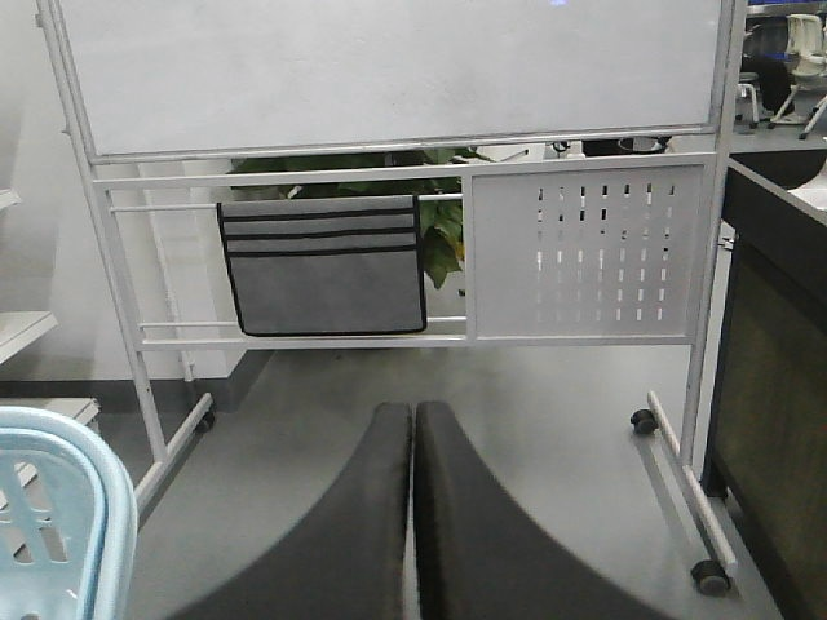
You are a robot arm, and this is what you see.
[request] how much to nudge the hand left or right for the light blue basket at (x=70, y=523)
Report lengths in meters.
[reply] 0.148 m to the left to line up with the light blue basket at (x=70, y=523).
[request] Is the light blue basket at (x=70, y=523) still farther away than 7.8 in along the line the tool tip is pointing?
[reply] no
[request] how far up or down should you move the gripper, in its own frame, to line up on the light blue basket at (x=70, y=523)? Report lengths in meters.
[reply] For the arm to point straight at the light blue basket at (x=70, y=523), its up/down shift in gripper coordinates is 0.126 m down.
